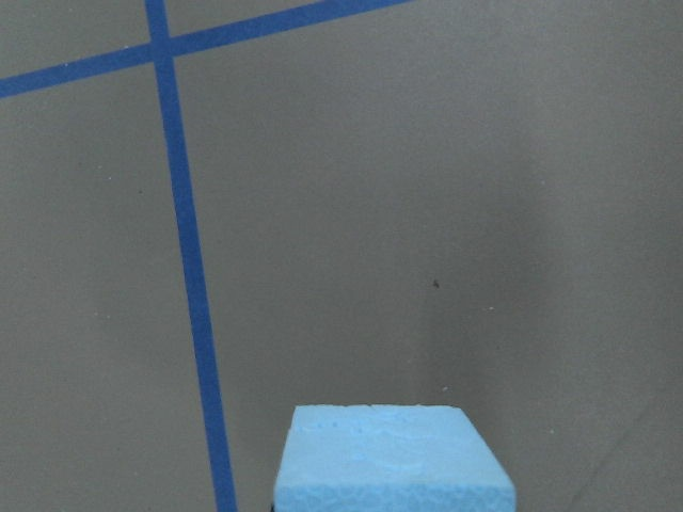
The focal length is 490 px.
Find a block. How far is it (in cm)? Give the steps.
Position in the image: (352, 458)
Endpoints: (282, 458), (495, 458)
Apparent size = 495 - 282 = 213 px
Real size ≈ 4.7 cm
Distance from the camera = focal length × real size / apparent size = 490 × 4.7 / 213 = 10.8 cm
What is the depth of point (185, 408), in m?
0.240
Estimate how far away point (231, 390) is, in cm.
23.7
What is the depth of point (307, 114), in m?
0.236
